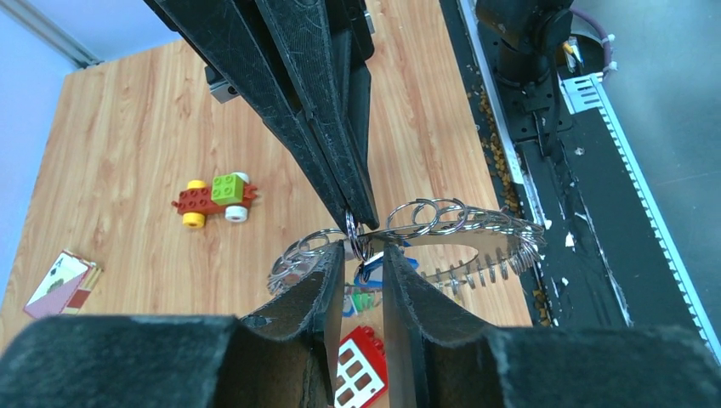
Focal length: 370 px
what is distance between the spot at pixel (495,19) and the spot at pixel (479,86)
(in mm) ~121mm
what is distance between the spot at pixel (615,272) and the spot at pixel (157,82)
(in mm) ~727mm
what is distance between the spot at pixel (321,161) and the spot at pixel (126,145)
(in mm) ~606mm
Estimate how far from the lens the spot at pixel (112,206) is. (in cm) About 55.1cm from the camera.
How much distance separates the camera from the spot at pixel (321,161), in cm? Maybe 12.6cm.
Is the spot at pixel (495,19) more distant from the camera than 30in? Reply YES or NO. NO
